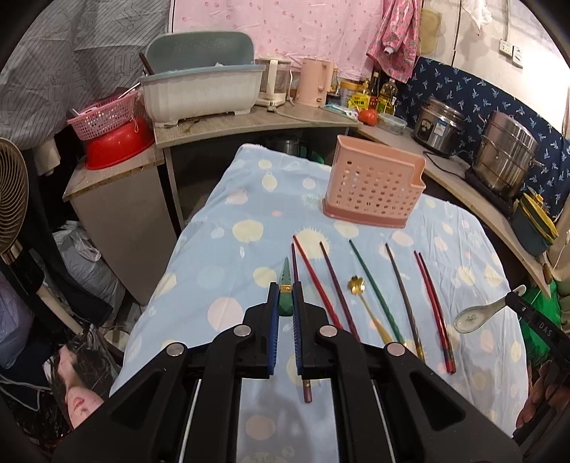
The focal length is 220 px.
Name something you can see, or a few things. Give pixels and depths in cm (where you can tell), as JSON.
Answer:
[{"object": "green chopstick", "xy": [286, 276]}, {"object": "dish rack", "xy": [200, 89], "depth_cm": 51.1}, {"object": "blue cloth-covered table", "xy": [228, 221], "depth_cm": 36.7}, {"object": "gold flower spoon", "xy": [357, 284], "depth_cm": 29.9}, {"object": "pink perforated utensil holder", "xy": [374, 183], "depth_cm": 35.8}, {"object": "counter", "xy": [249, 123], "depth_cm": 60.8}]

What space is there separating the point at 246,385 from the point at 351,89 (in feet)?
4.15

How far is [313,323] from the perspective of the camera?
8.4 cm

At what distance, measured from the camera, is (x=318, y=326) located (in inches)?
3.24

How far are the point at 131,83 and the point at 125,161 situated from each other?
1.120ft

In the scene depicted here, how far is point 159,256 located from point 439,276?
899mm

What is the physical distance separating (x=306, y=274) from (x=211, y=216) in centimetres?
19.4

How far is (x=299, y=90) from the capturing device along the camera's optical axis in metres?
0.89

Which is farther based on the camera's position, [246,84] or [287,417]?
[246,84]

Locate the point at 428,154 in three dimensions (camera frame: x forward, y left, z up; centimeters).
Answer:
(80.7, -66.0, 35.6)

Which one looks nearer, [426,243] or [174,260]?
[174,260]

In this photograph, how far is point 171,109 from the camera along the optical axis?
0.51 m

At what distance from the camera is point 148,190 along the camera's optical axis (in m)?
0.58

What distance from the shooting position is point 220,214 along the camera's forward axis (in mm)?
377

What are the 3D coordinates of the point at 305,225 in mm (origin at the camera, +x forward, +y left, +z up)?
(389, -36, 10)

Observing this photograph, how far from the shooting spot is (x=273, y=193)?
1.459ft

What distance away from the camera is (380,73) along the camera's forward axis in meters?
0.99

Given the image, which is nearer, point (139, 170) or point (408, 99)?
point (139, 170)
